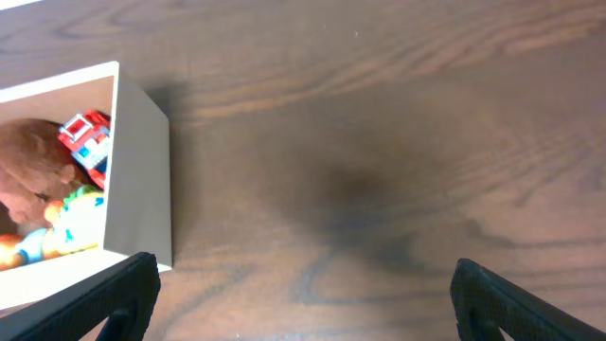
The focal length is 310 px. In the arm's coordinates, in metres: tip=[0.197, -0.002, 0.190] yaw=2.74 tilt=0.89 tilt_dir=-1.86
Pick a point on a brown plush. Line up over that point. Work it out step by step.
Brown plush: at (43, 175)
Going straight down, the gripper lands at: (332, 307)
Gap right in the picture ~ -0.269 m
Gap up in the picture ~ 0.111 m
Picture right, in the arm's axes = (cos(yaw), sin(yaw)) = (cos(2.74), sin(2.74)) = (-0.920, 0.391)
Picture up, in the arm's axes = (-sin(yaw), cos(yaw)) = (-0.391, -0.920)
Move = gap right * picture right + gap up * picture up = -0.269 * (-0.920, 0.391) + 0.111 * (-0.391, -0.920) = (0.204, -0.207) m
New position = tip + move = (0.197, -0.002) + (0.204, -0.207) = (0.401, -0.209) m
Length of the move = sqrt(0.204**2 + (-0.207)**2) = 0.291 m
Lined up before the move (within 0.02 m)? 0.291 >= 0.02, so no
